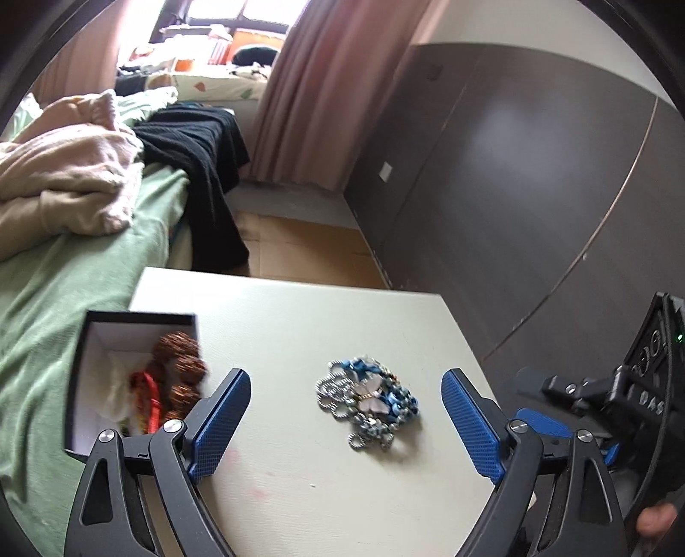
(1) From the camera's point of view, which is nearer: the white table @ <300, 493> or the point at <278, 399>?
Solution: the white table @ <300, 493>
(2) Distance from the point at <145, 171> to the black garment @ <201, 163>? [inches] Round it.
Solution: about 6 inches
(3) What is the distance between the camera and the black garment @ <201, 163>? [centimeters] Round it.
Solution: about 51 centimeters
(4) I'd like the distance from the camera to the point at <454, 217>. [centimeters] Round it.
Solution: about 83 centimeters
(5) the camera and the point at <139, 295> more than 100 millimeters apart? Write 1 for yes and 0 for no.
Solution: 1
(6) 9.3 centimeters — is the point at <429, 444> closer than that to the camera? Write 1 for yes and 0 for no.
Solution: 0
